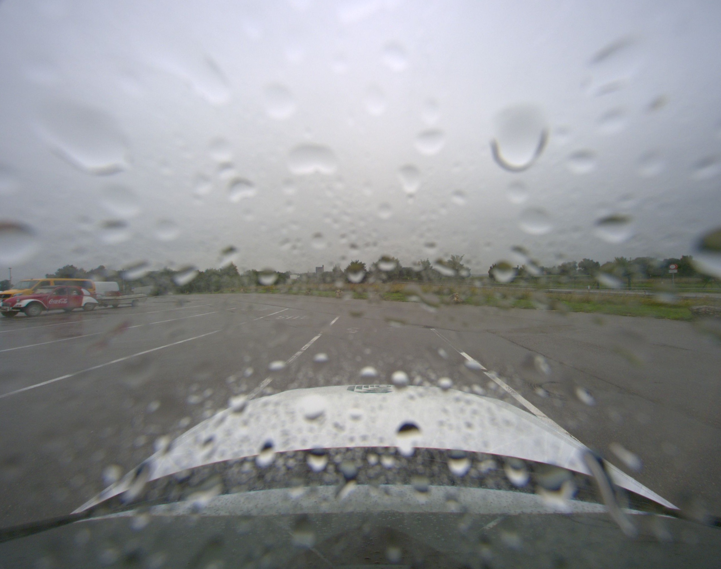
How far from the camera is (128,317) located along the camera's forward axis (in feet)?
58.7

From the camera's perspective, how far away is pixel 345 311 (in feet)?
45.5

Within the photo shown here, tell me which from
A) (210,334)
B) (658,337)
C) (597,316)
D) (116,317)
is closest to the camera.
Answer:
(658,337)

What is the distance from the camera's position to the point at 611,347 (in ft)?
19.0

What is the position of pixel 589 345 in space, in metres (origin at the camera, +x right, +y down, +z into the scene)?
(5.00, 1.38, 6.03)

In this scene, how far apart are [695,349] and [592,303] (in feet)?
27.3

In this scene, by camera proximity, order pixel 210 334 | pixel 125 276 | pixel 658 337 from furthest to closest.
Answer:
pixel 125 276 > pixel 210 334 > pixel 658 337

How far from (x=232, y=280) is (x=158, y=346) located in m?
73.0

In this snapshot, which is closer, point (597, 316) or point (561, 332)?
point (561, 332)

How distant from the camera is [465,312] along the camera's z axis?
1200cm

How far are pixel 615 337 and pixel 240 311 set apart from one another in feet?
51.7

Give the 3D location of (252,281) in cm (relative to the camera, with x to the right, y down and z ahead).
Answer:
(-3138, -32, 7519)

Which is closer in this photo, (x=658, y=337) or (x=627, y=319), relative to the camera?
(x=658, y=337)

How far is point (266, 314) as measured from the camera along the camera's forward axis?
1400 cm

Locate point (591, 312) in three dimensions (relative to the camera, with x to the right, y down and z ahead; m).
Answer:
(9.02, 1.16, 10.75)

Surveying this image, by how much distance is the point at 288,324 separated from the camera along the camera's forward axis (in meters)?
10.2

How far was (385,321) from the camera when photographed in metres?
10.8

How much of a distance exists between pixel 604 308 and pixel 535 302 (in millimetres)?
2914

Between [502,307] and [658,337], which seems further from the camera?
[502,307]

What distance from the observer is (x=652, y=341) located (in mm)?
6066

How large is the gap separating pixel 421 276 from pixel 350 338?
74016 millimetres

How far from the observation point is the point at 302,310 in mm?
15638

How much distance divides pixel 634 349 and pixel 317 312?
39.2 feet
